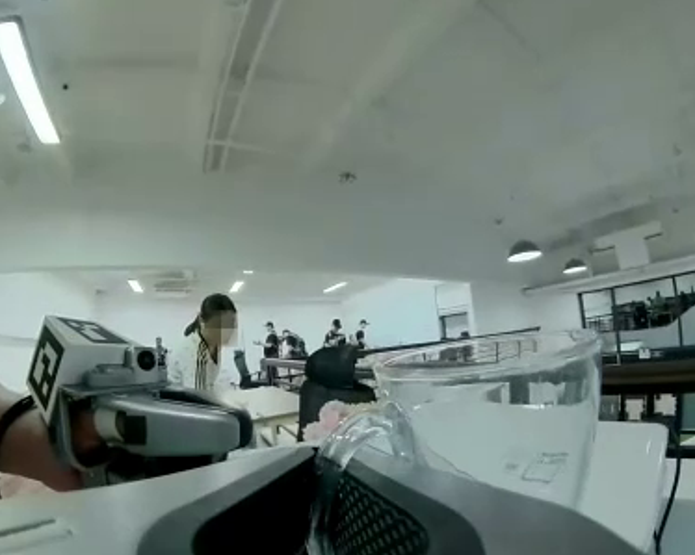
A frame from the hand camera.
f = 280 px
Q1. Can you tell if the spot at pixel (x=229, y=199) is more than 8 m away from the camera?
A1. nope

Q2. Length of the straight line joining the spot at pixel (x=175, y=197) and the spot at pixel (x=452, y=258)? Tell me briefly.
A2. About 4.54 m, straight-line.

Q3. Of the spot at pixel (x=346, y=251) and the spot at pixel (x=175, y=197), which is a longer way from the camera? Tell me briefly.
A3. The spot at pixel (x=346, y=251), it's more distant.

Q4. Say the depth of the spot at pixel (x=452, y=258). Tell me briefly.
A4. About 5.10 m.

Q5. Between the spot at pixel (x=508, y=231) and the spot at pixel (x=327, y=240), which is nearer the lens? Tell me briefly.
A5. It's the spot at pixel (x=327, y=240).

